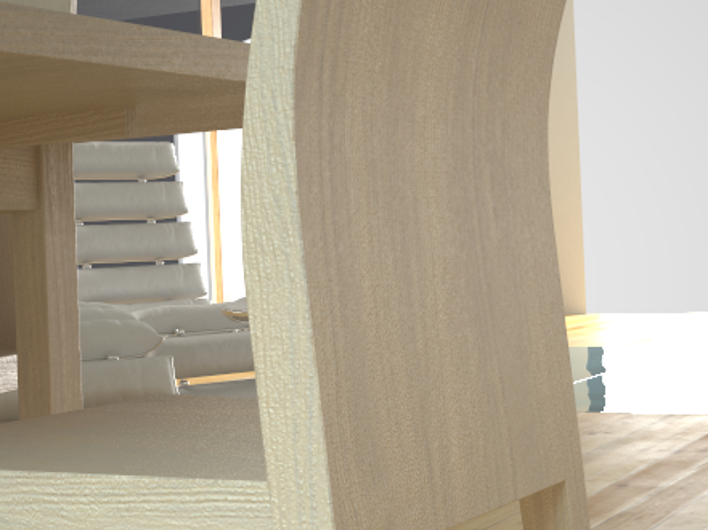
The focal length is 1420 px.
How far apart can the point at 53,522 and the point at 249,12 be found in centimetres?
710

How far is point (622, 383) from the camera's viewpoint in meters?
5.32

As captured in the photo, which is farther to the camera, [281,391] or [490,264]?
[490,264]

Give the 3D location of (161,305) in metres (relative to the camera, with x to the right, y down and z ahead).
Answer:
(-0.66, 0.14, 4.97)

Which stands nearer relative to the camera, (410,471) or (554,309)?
(410,471)

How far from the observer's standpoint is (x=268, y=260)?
0.83 meters

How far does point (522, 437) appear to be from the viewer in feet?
3.37

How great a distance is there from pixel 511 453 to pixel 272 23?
0.37 meters

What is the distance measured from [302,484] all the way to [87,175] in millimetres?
4389

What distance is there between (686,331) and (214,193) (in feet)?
8.81

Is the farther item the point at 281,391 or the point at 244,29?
the point at 244,29

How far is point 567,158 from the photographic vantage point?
32.2 feet

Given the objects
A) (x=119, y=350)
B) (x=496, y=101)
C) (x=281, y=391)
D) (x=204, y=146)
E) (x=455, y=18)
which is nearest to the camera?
(x=281, y=391)

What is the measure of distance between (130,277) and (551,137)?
17.9ft

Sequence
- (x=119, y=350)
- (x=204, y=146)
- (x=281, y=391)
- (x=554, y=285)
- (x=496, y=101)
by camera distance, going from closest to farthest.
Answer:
(x=281, y=391) < (x=496, y=101) < (x=554, y=285) < (x=119, y=350) < (x=204, y=146)

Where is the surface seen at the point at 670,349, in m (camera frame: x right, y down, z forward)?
(1.50, 0.40, 6.70)

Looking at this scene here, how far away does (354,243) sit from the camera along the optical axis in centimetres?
87

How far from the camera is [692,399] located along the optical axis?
4.73 meters

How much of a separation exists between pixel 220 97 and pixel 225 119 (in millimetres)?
249

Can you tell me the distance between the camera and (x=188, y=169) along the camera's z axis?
288 inches

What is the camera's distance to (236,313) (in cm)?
406

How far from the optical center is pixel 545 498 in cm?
109

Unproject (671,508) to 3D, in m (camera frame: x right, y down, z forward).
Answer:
(0.65, 0.50, 2.91)
